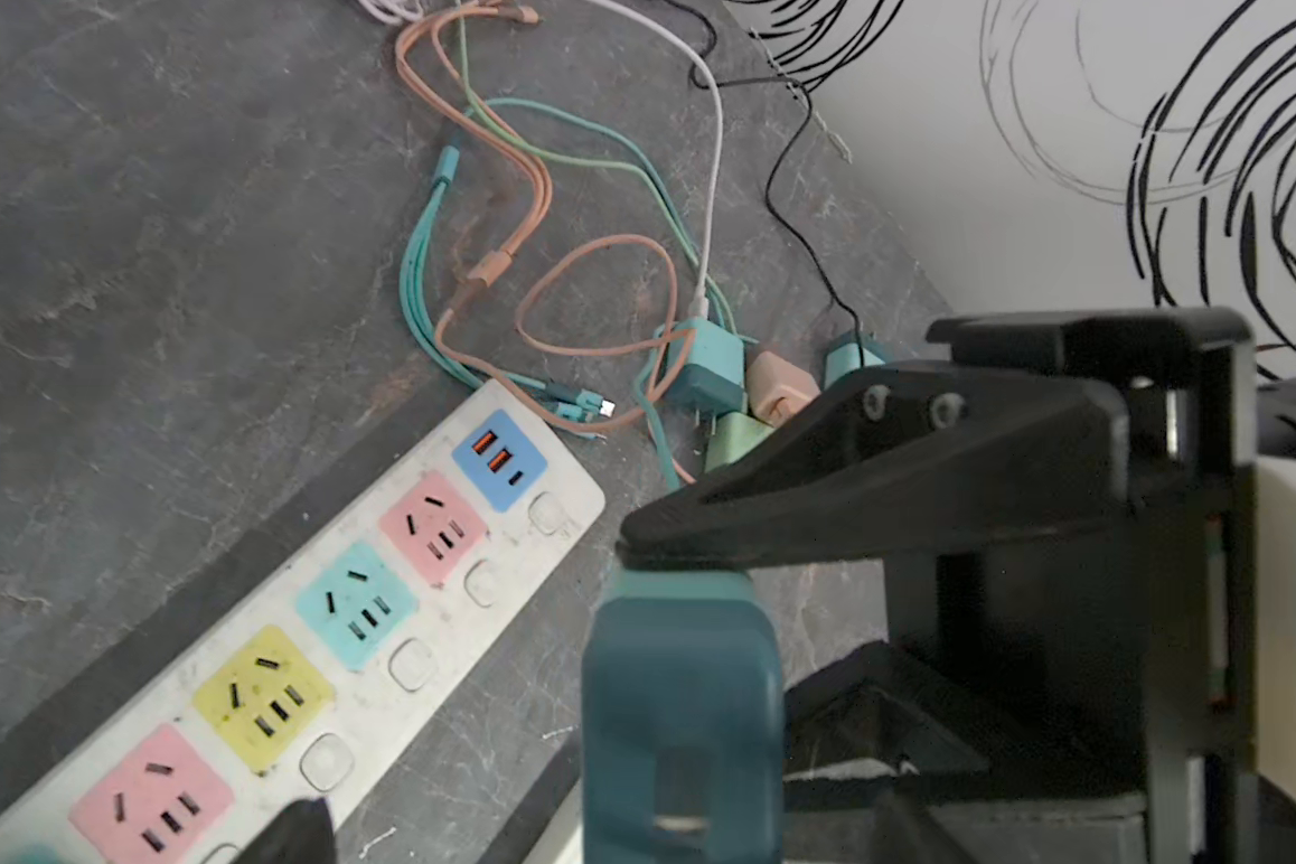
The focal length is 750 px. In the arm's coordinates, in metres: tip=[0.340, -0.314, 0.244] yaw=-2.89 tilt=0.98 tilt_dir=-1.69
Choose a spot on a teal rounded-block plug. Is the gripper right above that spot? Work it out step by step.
Teal rounded-block plug: at (683, 742)
Where the gripper would land: (590, 836)
Gap right in the picture: about 0.009 m
Gap up in the picture: about 0.010 m
Picture right, in the arm's axes = (cos(yaw), sin(yaw)) = (cos(-2.89), sin(-2.89)) = (-0.969, -0.249)
Picture up, in the arm's axes = (-sin(yaw), cos(yaw)) = (0.249, -0.969)
Move = gap right * picture right + gap up * picture up = 0.009 * (-0.969, -0.249) + 0.010 * (0.249, -0.969) = (-0.006, -0.012) m
Target = tip + move = (0.340, -0.314) + (-0.006, -0.012) = (0.334, -0.326) m
Length of the move = sqrt((-0.006)^2 + (-0.012)^2) = 0.013 m
Lined up (within 0.02 m)? 0.013 < 0.02, so yes
